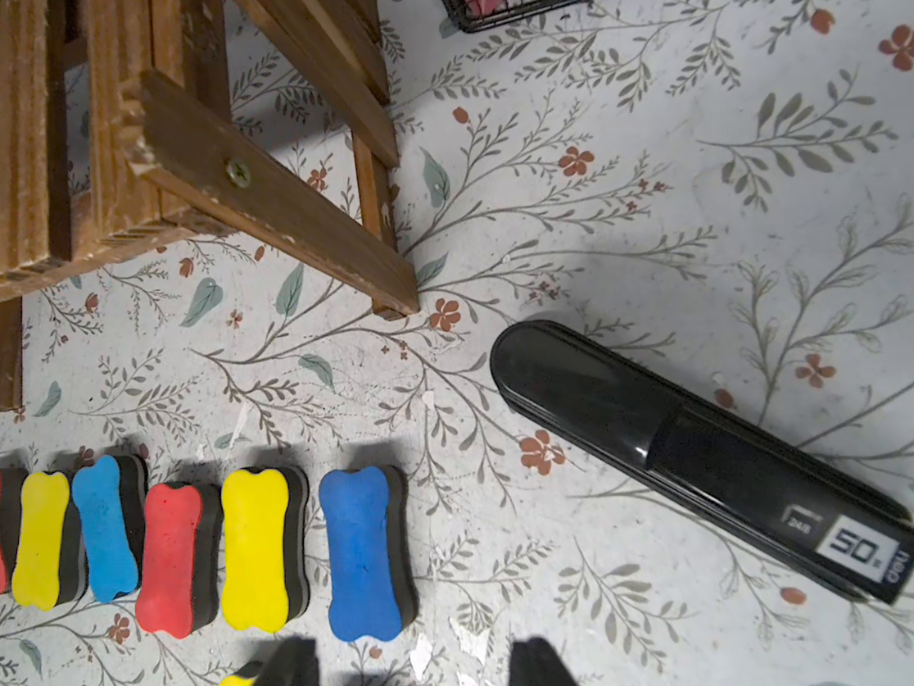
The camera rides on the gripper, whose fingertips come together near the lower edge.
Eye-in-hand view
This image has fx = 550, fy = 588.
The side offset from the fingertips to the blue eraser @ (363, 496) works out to 0.026 meters to the left.
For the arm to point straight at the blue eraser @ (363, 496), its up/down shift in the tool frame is 0.079 meters down.
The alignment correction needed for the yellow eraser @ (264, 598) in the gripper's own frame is 0.074 meters to the left and 0.129 meters down.
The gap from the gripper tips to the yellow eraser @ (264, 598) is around 0.194 meters.
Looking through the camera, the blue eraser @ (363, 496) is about 0.251 meters away.
